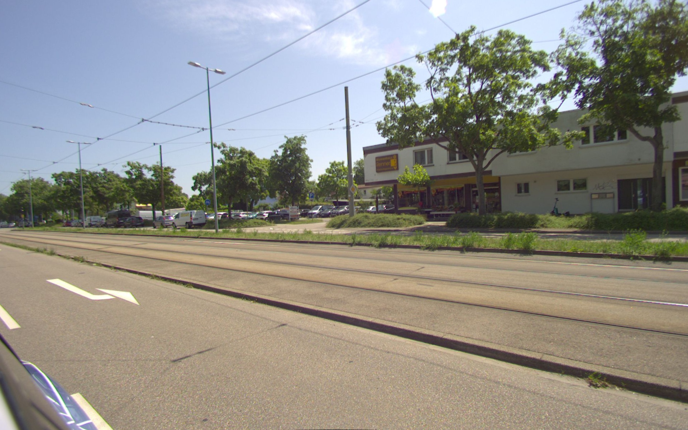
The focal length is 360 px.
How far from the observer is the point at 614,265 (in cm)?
776

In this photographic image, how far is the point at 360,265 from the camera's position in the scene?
914 cm

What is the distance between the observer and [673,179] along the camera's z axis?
2178 centimetres

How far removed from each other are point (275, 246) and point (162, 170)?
144 feet

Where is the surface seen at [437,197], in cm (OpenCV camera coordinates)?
(1047, -164, 3775)

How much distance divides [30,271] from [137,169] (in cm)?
4648

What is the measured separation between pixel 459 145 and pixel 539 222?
7.00 m

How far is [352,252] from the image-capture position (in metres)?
12.1

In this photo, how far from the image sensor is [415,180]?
27.7 m

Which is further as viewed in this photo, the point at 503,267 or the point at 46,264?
the point at 46,264

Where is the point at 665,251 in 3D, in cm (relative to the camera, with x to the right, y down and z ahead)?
(717, 81, 784)

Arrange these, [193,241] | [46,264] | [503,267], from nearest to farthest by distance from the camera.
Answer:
[503,267] → [46,264] → [193,241]

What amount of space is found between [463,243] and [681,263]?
4.74 meters

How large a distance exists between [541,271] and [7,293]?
11.3 meters

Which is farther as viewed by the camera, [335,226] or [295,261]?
[335,226]

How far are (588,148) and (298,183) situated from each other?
2820cm

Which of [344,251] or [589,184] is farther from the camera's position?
[589,184]

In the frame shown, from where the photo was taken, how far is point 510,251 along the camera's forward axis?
32.3ft

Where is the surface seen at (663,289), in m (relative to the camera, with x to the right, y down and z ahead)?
(5.04, 1.14, 5.55)

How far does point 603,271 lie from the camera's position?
698 cm

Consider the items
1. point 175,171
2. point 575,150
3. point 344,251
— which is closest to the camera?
point 344,251

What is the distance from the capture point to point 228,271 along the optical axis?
9.44m

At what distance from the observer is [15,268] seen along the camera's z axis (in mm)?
12135
